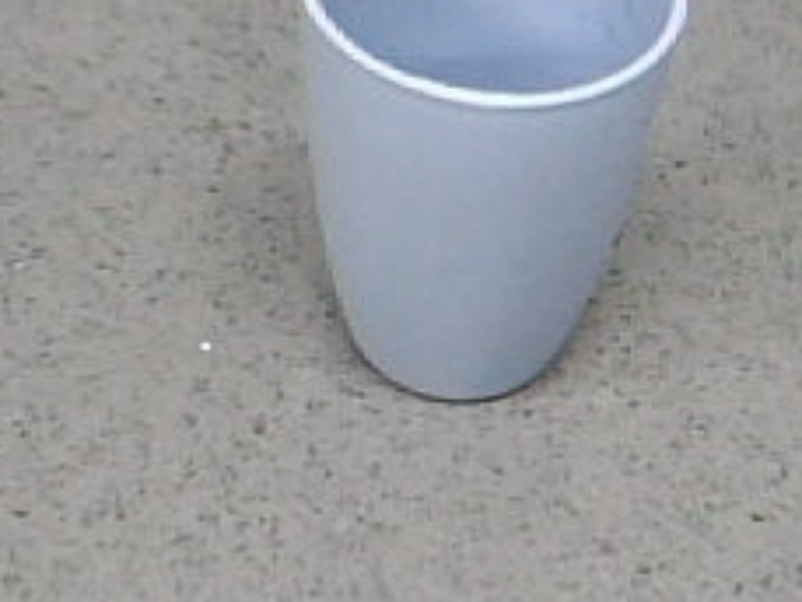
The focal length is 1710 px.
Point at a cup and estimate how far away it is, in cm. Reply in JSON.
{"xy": [499, 5], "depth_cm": 38.9}
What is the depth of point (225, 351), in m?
0.408
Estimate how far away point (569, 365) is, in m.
0.419
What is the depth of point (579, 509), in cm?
39.2
